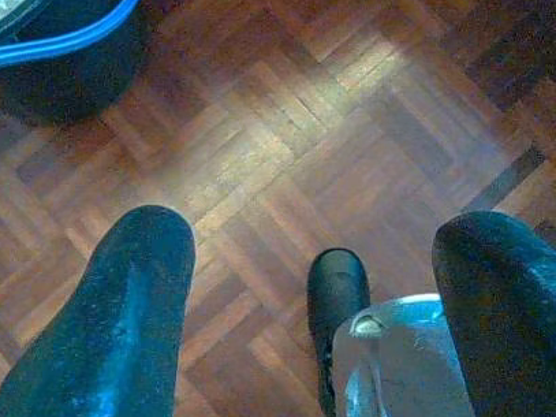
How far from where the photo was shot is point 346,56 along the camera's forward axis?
2.243 feet

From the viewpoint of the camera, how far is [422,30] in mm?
684

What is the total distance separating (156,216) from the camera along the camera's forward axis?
0.299ft

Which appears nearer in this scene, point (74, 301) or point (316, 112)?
point (74, 301)

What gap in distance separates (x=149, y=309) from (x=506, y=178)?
660 mm

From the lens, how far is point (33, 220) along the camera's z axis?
2.227 ft

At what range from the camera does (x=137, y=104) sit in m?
0.687

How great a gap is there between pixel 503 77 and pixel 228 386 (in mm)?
499

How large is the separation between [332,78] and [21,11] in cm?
38.2

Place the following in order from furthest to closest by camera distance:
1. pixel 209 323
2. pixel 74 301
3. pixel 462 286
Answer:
pixel 209 323
pixel 462 286
pixel 74 301

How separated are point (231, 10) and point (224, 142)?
0.565ft

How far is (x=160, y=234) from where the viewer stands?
0.280 ft

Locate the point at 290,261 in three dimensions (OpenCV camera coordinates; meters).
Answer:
(0.014, 0.063, 0.657)

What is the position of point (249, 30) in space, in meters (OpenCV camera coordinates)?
(-0.037, -0.224, 0.692)

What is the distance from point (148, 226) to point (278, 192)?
22.88 inches

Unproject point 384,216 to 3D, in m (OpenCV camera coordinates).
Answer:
(0.126, 0.010, 0.658)

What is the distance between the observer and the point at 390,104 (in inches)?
26.55

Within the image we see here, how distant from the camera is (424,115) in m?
0.672

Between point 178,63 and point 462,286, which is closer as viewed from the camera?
point 462,286

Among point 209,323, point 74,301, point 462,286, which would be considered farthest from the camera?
point 209,323

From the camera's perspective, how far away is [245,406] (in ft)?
2.101

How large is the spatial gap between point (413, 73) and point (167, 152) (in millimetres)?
319
